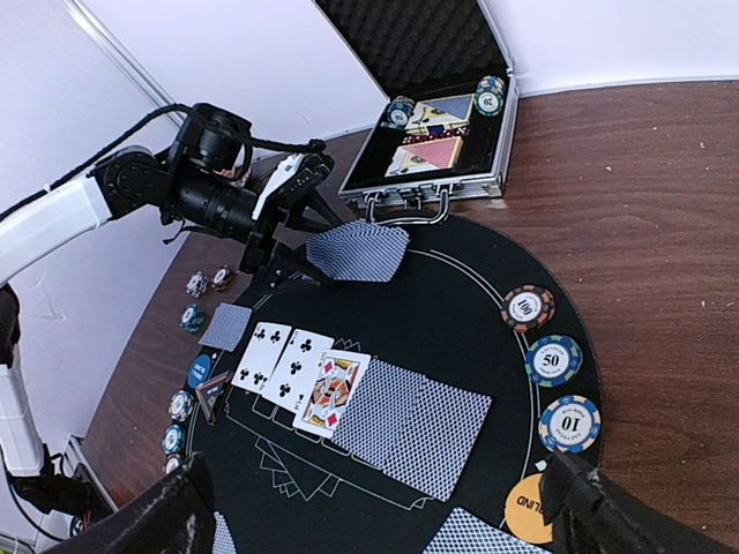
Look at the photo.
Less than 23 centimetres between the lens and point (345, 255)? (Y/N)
N.
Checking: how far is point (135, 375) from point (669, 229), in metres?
0.761
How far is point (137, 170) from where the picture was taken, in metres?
0.320
